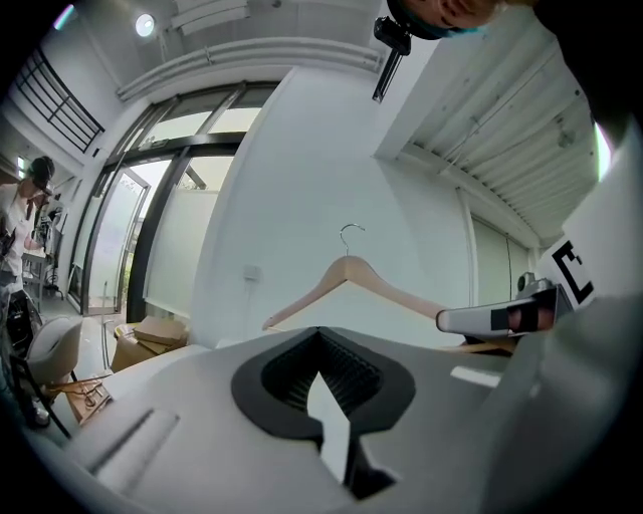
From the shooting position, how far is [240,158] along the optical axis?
42.16 inches

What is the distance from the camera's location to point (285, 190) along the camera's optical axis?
41.61 inches

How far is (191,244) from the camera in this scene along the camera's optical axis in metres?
1.241

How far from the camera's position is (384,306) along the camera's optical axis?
0.961m

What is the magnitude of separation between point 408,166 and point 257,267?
1687mm

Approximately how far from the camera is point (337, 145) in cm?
121.9

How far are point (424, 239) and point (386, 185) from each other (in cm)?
57.3

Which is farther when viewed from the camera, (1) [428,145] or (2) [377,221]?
(1) [428,145]

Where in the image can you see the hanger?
(352, 277)

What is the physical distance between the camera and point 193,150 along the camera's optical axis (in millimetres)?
1398

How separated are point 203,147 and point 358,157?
188.9 cm

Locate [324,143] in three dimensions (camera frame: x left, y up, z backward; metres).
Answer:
(-0.046, 1.021, -1.206)

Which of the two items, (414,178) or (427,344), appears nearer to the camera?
(427,344)

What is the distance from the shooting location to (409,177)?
126.3cm

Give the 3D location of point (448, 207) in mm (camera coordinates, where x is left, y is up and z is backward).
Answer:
(-1383, 502, -1290)

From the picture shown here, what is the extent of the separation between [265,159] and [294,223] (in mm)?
649

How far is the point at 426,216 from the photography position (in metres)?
1.197

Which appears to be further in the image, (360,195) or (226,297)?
(360,195)
